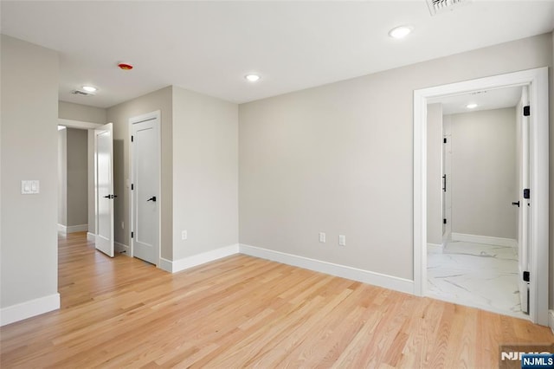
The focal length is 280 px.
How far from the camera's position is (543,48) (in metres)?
2.37

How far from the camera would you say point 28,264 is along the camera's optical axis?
2.54m

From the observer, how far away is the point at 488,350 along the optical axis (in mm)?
2023

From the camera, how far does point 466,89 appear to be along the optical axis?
2695mm

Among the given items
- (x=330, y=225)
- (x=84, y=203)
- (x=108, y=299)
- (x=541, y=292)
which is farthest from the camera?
(x=84, y=203)

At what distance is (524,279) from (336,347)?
1898 millimetres

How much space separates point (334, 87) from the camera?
359 cm

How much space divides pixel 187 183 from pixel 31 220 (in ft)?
5.64

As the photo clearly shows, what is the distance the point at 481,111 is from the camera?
5223mm

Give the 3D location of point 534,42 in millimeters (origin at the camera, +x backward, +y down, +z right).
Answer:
(-2402, -1222, 2209)

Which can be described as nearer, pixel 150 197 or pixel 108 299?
pixel 108 299

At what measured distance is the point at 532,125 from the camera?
7.84 feet

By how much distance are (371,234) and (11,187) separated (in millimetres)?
3582

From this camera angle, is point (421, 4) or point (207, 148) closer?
point (421, 4)

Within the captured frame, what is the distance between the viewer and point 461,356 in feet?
6.44

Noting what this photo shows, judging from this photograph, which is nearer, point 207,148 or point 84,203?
point 207,148

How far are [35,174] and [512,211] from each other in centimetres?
692

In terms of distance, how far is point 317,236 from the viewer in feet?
12.5

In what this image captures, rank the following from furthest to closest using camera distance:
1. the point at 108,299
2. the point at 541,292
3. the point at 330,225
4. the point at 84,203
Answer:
the point at 84,203 > the point at 330,225 > the point at 108,299 > the point at 541,292

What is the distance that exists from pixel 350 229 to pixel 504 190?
3.63 m

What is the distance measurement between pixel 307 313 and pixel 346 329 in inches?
16.0

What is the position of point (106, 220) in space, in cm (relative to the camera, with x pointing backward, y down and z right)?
(-468, 60, -286)

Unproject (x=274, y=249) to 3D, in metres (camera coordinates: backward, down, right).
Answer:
(-4.26, 0.99, -0.03)
